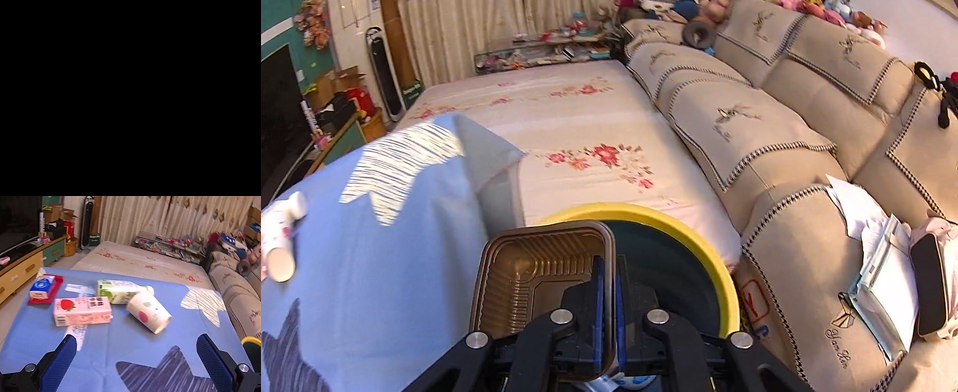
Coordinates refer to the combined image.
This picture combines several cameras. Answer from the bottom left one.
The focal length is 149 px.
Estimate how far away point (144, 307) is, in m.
0.316
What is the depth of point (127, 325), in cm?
33.7
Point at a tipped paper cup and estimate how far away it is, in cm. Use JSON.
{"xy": [149, 311], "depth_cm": 31.1}
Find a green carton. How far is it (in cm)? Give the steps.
Pixel: (119, 291)
Edge pixels: (124, 304), (125, 280)
Size in the image = √((125 − 124)² + (304 − 280)²) = 24 px
Actual size ≈ 6.0 cm
Depth = focal length × actual size / size in the image = 149 × 6.0 / 24 = 37.2 cm
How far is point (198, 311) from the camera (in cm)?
43.4
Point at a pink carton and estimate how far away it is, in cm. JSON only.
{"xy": [81, 311], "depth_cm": 28.8}
